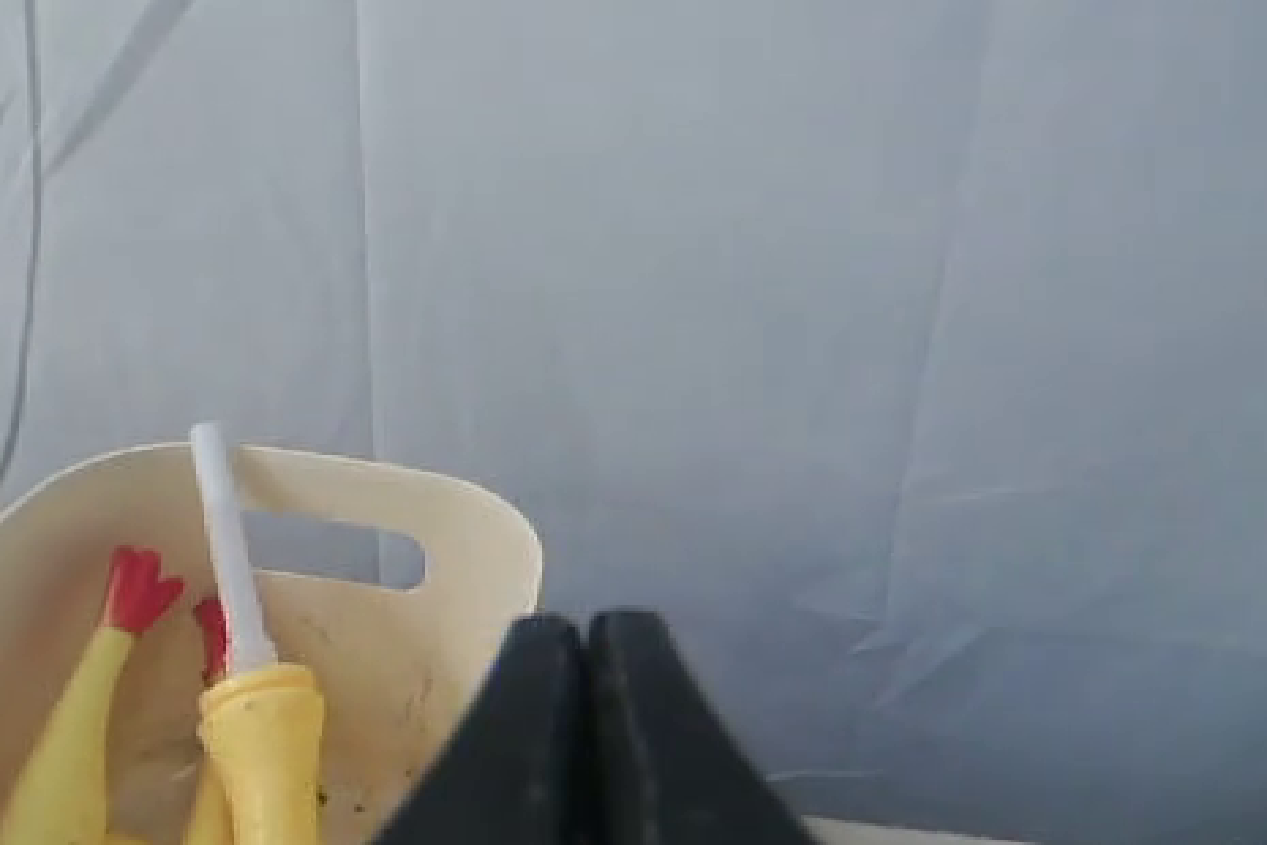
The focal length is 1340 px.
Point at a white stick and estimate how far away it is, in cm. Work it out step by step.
Location: (246, 639)
Edges: (213, 424), (253, 669)
Apparent size = sqrt((253 - 213)^2 + (669 - 424)^2) = 248 px
Physical size ≈ 8.8 cm
Depth = focal length * physical size / apparent size = 1340 * 8.8 / 248 = 47.5 cm
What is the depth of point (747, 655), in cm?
66.9
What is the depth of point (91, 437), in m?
0.66
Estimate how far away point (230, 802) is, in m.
0.43
